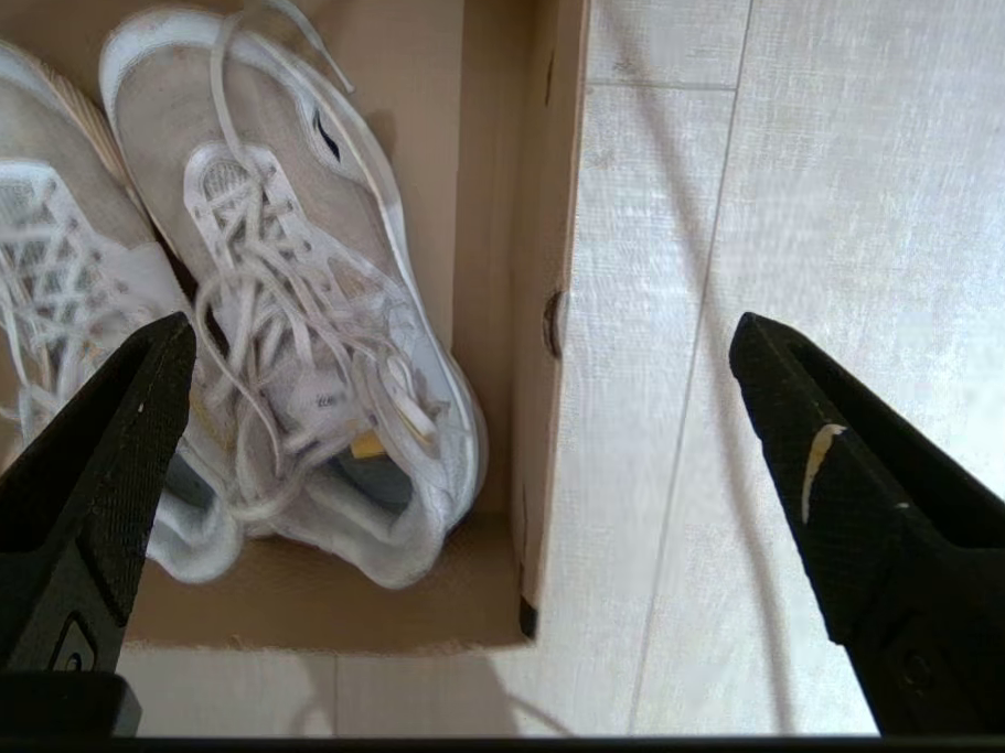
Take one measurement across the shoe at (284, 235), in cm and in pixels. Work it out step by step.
Physical size ≈ 26.5 cm
Edges: (216, 15), (394, 586)
Size in the image = √((394 − 216)² + (586 − 15)²) = 598 px
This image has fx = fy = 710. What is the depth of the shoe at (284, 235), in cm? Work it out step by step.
Depth = focal length × physical size / size in the image = 710 × 26.5 / 598 = 31.5 cm
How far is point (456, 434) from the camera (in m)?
0.341
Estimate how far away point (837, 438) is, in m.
0.089
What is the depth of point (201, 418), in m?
0.289
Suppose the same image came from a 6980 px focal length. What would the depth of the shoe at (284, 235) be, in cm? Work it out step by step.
Depth = focal length × physical size / size in the image = 6980 × 26.5 / 598 = 309.3 cm
